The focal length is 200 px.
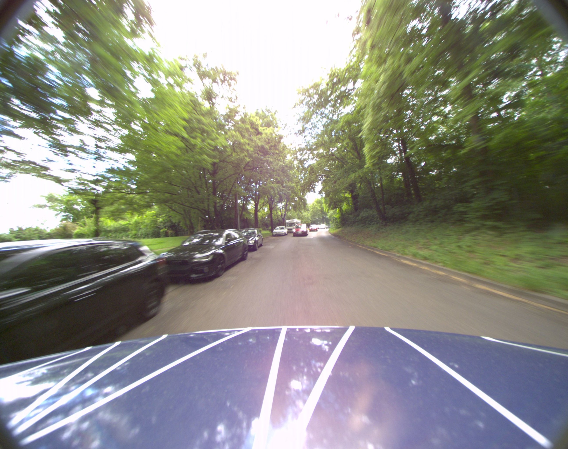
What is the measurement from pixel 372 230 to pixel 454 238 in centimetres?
863

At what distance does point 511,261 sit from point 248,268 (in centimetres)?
797

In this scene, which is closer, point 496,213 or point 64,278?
point 64,278

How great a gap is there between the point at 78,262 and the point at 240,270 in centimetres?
532

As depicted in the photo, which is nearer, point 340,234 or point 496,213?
point 496,213

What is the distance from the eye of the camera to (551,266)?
4735 millimetres

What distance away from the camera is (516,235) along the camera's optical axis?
22.0ft

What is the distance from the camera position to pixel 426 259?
264 inches

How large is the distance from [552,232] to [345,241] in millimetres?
11059

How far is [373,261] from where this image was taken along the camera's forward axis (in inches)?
324

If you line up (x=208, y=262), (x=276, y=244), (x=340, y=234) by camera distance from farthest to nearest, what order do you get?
(x=340, y=234)
(x=276, y=244)
(x=208, y=262)

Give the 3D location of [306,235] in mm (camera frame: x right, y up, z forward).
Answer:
(2784, -1204, 26418)

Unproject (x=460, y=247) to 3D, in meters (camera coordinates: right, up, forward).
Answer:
(6.23, -0.74, 7.07)

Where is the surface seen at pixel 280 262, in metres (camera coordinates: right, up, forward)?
(-0.23, -1.62, 9.12)

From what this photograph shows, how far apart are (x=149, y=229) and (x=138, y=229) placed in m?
2.27

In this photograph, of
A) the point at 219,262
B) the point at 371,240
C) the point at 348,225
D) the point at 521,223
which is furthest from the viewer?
the point at 348,225

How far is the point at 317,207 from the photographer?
79.1m

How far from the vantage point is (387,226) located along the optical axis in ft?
49.4

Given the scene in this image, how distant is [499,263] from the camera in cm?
524

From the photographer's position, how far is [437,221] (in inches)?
452

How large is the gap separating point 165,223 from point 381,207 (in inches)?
1361

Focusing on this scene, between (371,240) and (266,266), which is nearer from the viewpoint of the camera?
(266,266)

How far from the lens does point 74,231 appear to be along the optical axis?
40.7 meters
